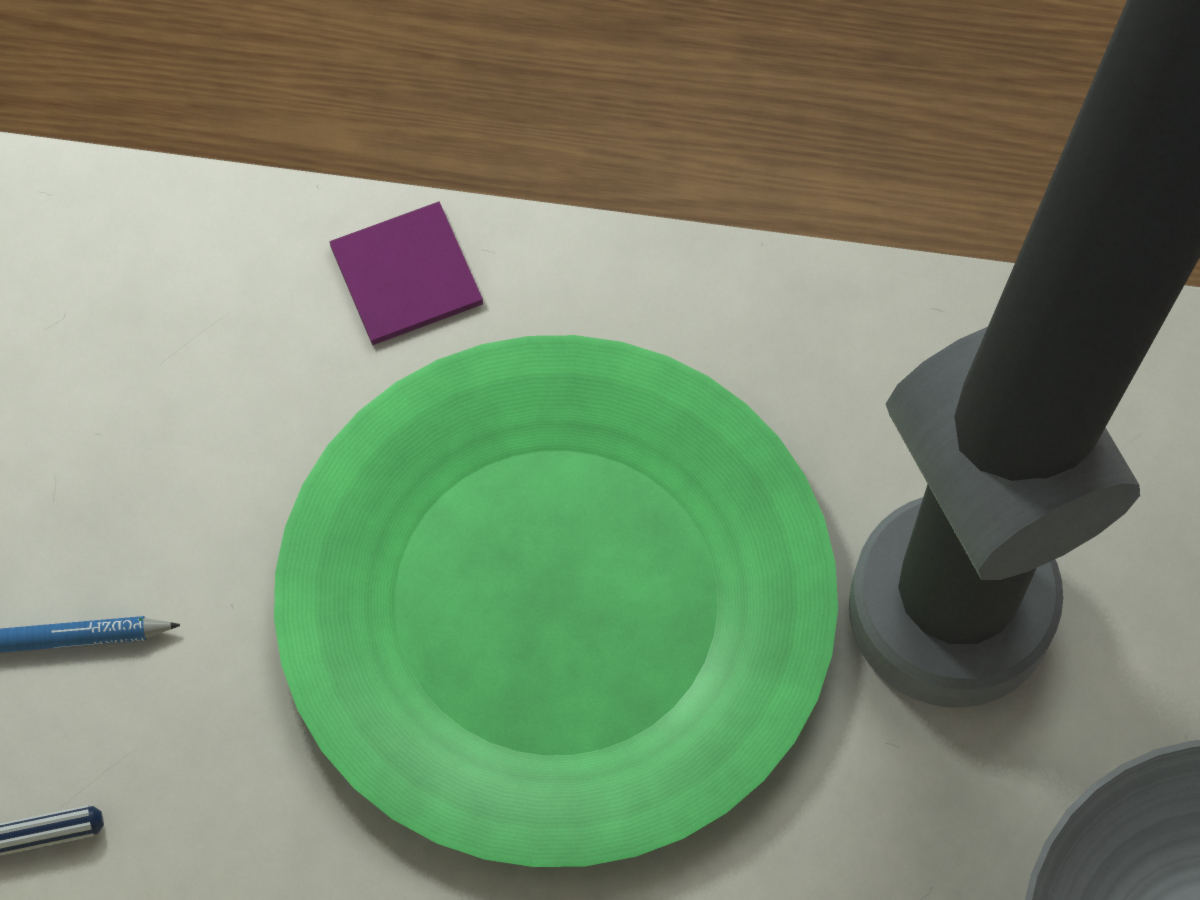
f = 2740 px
How much distance separates the camera from the plate located at (555, 601)?

1.29 metres.

How much distance separates the camera from the tile located at (406, 273)?

1.35 metres.

How much distance separates the camera from the spot at (744, 323)?

1.35 metres.

